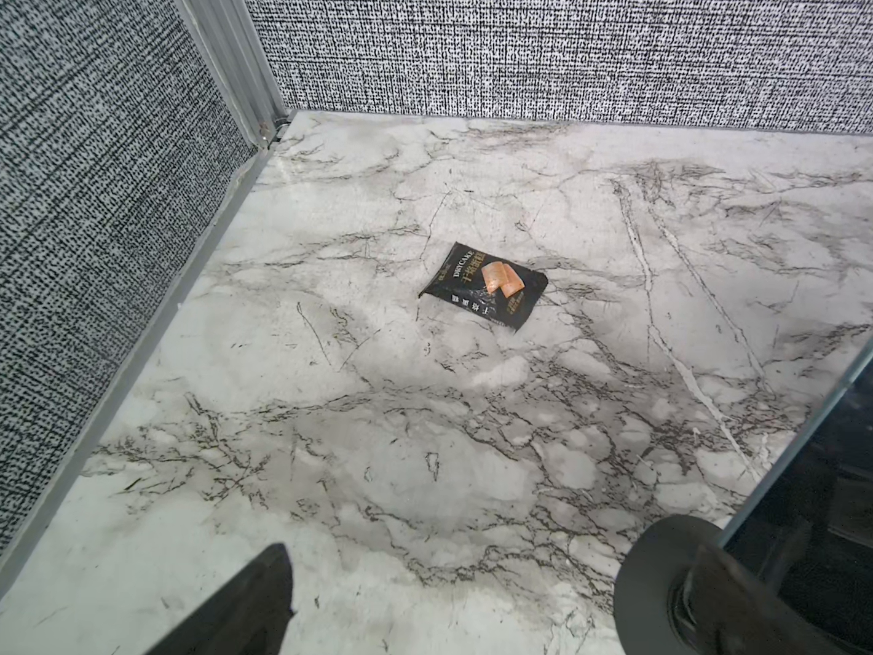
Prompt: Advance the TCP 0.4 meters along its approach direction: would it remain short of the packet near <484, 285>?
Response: No.

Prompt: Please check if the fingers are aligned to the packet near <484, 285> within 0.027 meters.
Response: Yes.

